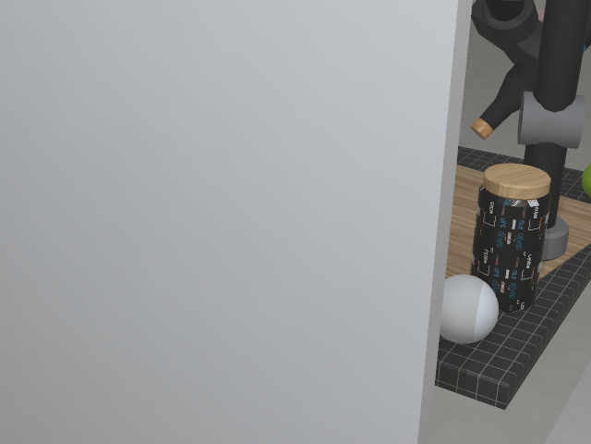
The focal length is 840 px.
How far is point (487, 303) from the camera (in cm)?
78.4
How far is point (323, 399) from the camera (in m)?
0.559
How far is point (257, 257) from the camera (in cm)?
54.6
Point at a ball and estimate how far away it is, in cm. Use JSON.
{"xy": [467, 309], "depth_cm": 77.9}
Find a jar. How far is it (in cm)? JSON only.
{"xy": [511, 233], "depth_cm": 82.4}
